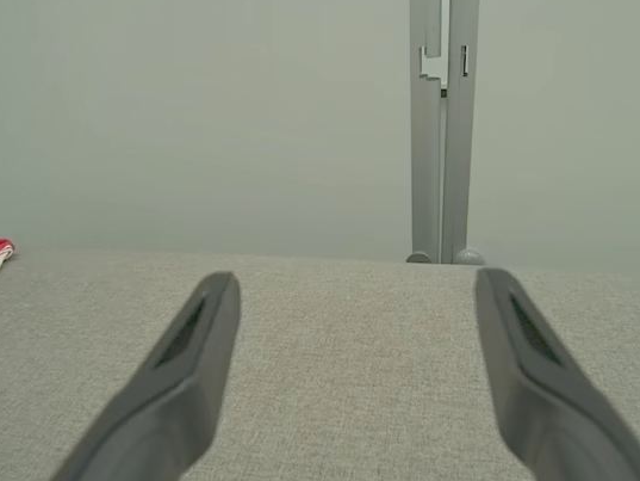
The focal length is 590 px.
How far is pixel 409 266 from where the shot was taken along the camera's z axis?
0.49 metres

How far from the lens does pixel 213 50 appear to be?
0.74m

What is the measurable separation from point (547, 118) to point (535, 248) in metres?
0.17

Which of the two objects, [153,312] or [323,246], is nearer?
[153,312]

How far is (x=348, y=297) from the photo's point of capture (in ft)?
1.41

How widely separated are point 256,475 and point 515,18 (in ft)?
1.88

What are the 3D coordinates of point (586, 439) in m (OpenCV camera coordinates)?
(0.034, 0.025, 0.073)

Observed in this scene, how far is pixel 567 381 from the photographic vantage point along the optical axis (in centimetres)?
8.1

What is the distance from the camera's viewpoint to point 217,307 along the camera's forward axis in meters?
0.10

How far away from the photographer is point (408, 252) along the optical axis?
0.79 meters

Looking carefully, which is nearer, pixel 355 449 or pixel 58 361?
pixel 355 449

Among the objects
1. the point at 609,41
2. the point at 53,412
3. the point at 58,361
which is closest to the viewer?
the point at 53,412

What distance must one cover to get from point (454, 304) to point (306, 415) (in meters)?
0.15

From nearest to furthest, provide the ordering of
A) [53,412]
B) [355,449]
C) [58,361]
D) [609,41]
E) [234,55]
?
[355,449] → [53,412] → [58,361] → [609,41] → [234,55]

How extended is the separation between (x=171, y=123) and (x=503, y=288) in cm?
75.2

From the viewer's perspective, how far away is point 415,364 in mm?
345

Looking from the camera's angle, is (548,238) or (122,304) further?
(548,238)

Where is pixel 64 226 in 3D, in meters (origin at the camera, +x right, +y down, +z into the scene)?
(-0.392, -0.021, 0.912)

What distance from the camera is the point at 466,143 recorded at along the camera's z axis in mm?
721

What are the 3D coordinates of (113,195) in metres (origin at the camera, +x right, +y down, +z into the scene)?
(-0.300, -0.065, 0.866)

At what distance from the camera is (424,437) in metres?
0.29

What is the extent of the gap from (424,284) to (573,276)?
0.12 m

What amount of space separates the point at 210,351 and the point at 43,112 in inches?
33.80
